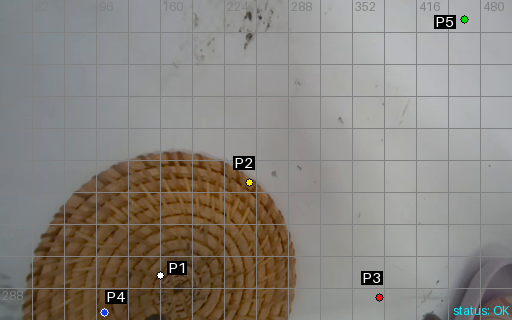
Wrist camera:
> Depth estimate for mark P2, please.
12.8 cm
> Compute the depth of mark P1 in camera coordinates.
11.7 cm
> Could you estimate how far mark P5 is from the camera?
17.6 cm
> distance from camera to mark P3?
13.8 cm
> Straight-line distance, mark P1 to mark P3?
11.7 cm
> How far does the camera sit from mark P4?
11.1 cm
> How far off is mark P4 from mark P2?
7.7 cm
